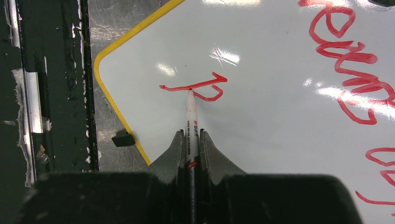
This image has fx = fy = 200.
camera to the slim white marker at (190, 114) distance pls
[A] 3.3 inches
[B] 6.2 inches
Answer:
[B] 6.2 inches
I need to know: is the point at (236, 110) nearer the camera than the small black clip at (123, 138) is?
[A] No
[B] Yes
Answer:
[B] Yes
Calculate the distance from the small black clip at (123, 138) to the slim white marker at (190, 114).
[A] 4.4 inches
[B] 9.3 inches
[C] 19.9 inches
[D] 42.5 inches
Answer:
[A] 4.4 inches
